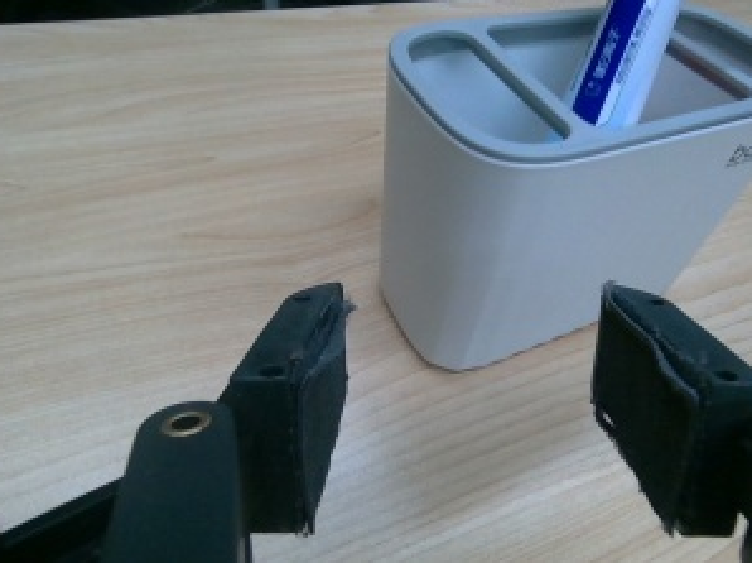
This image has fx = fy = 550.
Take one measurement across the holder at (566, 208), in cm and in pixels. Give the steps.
Real size ≈ 13.9 cm
Edges: (384, 189), (743, 189)
Size in the image = 743 − 384 = 359 px
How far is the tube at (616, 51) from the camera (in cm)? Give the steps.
Real size ≈ 2.3 cm
Edges: (594, 43), (658, 66)
Size in the image = √((658 − 594)² + (66 − 43)²) = 68 px
Depth = focal length × real size / size in the image = 550 × 2.3 / 68 = 18.6 cm
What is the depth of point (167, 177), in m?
0.286
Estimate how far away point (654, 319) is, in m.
0.087
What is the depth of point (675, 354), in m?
0.077
